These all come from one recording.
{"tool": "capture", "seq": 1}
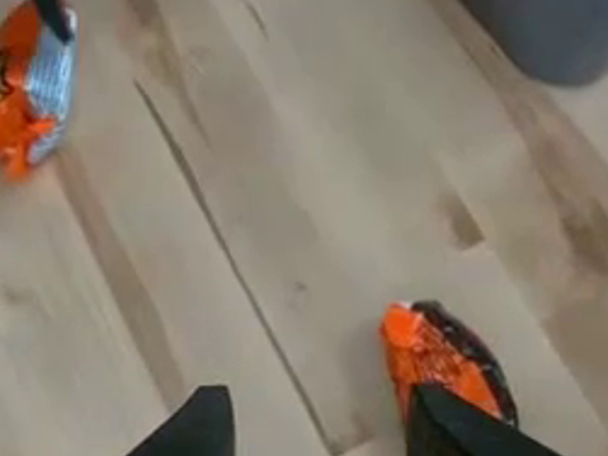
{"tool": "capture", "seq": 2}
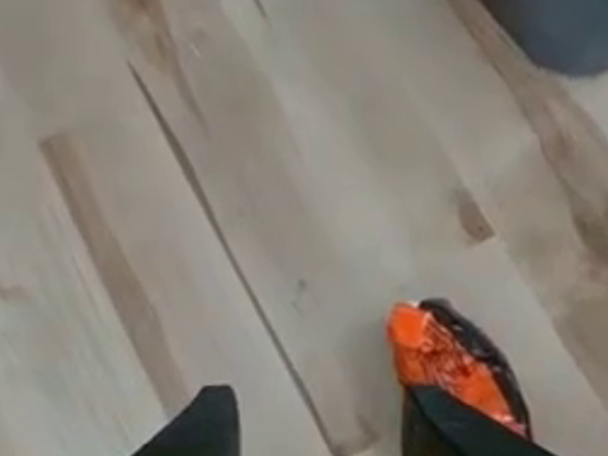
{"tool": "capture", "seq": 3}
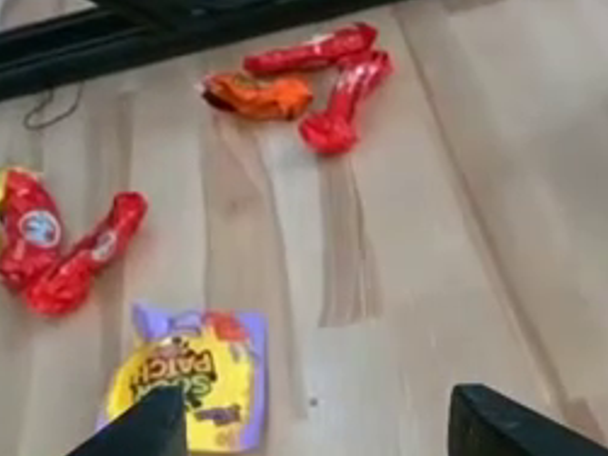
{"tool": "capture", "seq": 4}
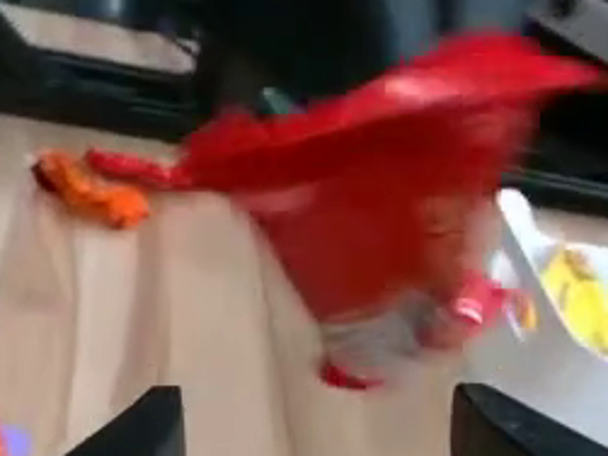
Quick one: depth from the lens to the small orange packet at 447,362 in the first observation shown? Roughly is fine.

Roughly 26 cm.

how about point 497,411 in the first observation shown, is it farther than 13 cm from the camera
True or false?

True

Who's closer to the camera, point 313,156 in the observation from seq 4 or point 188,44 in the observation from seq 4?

It's point 313,156 in the observation from seq 4.

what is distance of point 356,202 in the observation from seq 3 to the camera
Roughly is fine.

The depth is 42 cm.

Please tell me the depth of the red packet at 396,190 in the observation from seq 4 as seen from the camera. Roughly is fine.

The depth is 9 cm.

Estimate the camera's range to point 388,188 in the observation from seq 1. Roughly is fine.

Looks like 30 cm.

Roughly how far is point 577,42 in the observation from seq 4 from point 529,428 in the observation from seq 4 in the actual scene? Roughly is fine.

Roughly 10 cm in a straight line.

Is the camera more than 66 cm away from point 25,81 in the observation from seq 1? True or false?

False

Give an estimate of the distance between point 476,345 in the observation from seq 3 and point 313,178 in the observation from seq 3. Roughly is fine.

It comes to 15 cm.

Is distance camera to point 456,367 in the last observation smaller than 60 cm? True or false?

True

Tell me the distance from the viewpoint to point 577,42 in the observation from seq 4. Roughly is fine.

Close to 16 cm.

